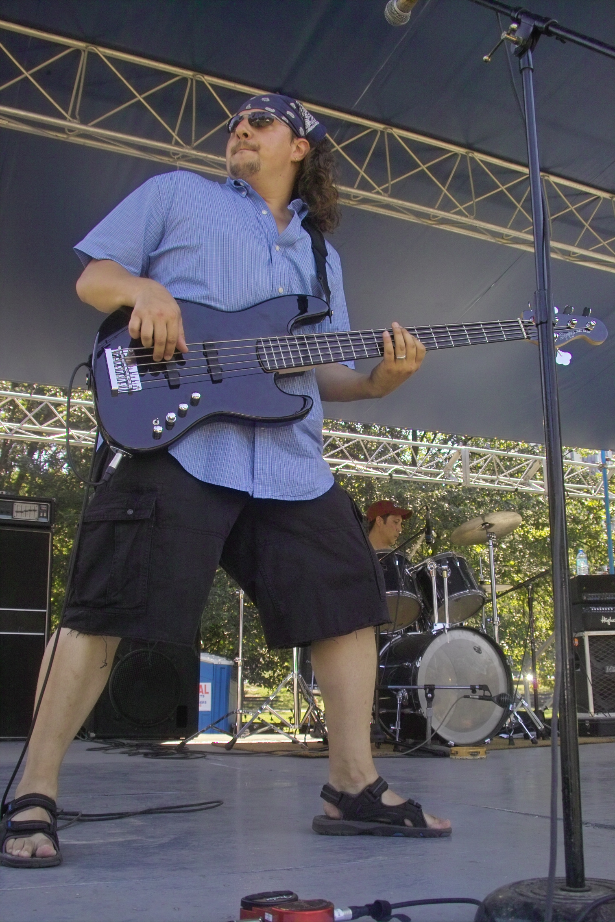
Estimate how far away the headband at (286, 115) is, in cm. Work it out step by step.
Edges: (247, 100), (326, 132)
Real size ≈ 21.0 cm
Apparent size = √((326 - 247)² + (132 - 100)²) = 85 px
Focal length ≈ 870 px
Distance = focal length × real size / apparent size = 870 × 21.0 / 85 = 214.9 cm
